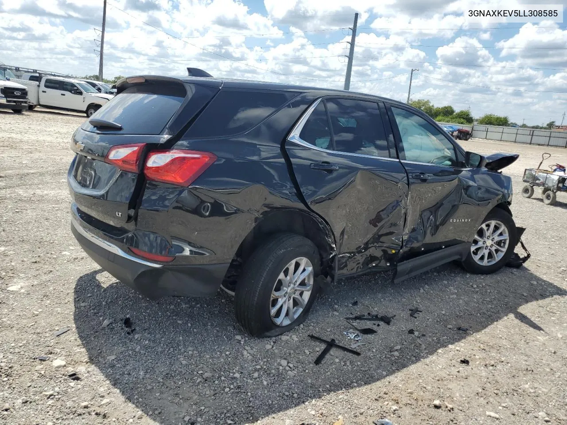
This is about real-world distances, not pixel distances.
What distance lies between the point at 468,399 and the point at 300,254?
4.77 ft

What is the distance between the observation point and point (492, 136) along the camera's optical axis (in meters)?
59.9

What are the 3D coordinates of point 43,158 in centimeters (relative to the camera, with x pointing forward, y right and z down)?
(970, -527, -118)

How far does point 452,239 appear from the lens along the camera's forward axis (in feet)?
14.9

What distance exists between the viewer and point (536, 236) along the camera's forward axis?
7.27m

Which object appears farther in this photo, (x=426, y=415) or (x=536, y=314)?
(x=536, y=314)

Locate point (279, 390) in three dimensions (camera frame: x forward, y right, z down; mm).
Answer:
(2773, -24, 1117)

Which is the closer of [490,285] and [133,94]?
[133,94]

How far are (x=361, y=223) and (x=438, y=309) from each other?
1274mm

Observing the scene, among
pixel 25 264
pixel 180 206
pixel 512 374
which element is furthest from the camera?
pixel 25 264

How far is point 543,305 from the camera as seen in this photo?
4488 millimetres

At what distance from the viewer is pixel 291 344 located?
3.29 metres

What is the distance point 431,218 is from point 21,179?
671 cm

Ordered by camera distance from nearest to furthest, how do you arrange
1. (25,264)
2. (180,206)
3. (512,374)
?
(180,206), (512,374), (25,264)

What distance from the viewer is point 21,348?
2.93m

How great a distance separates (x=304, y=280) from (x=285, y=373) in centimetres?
76

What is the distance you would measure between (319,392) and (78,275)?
2552 millimetres

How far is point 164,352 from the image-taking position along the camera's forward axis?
3.04 meters

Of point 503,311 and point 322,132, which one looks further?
point 503,311

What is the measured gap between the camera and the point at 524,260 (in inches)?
213

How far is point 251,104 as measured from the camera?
304cm

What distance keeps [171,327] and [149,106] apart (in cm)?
164

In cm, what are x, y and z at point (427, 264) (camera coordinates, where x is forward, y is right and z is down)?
(425, 139, 50)
